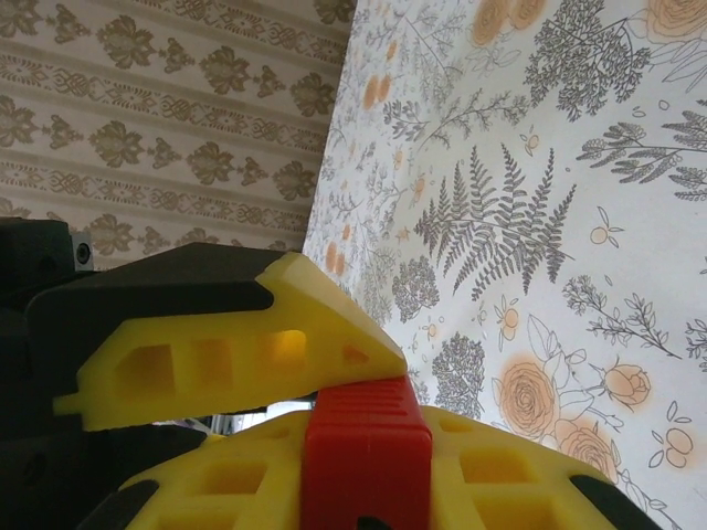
- farther from camera (the spot at pixel (x=371, y=49) vs the spot at pixel (x=238, y=72)): The spot at pixel (x=238, y=72).
- farther from camera (the spot at pixel (x=430, y=342) vs the spot at pixel (x=86, y=108)): The spot at pixel (x=86, y=108).
- farther from camera (the spot at pixel (x=420, y=396) vs the spot at pixel (x=612, y=169)): The spot at pixel (x=420, y=396).
- distance from the spot at pixel (x=612, y=169) to the spot at pixel (x=45, y=141): 705 millimeters.
